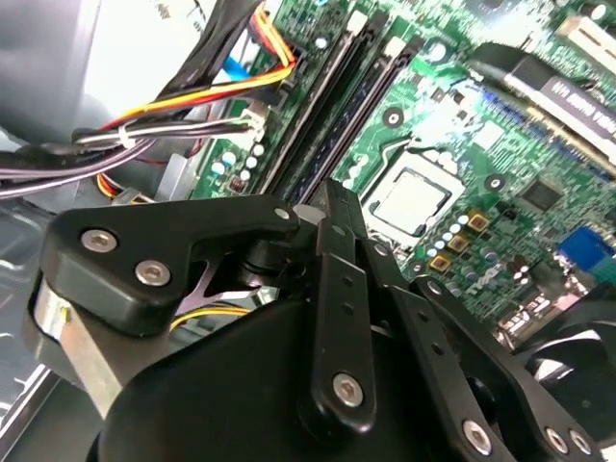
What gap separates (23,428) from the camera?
19.6cm

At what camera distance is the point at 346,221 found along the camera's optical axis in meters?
0.137

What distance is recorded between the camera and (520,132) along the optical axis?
8.35 inches

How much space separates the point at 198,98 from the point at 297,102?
64 millimetres

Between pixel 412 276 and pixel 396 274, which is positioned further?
pixel 412 276

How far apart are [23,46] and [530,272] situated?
0.349 m

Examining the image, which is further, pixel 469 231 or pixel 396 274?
pixel 469 231

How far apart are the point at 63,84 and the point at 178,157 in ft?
0.270

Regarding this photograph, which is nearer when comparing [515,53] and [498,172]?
[515,53]

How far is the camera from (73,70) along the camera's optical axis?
226mm

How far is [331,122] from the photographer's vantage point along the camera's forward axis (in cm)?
21.0

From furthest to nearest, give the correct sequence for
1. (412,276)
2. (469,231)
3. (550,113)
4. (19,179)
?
(412,276)
(469,231)
(19,179)
(550,113)

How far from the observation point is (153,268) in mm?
73

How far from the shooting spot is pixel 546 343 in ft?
0.725

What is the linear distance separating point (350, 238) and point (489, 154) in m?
0.142

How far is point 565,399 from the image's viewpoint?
190 millimetres

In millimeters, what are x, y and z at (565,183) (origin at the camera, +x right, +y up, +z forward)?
(155, 27, 226)

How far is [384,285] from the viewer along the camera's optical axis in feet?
0.353

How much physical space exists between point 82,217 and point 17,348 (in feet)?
0.344

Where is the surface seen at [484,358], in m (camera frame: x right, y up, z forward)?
(0.046, -0.034, 0.098)

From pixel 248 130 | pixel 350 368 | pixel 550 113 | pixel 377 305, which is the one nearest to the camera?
pixel 350 368

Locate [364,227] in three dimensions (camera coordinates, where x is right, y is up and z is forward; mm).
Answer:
(21, 0, 140)
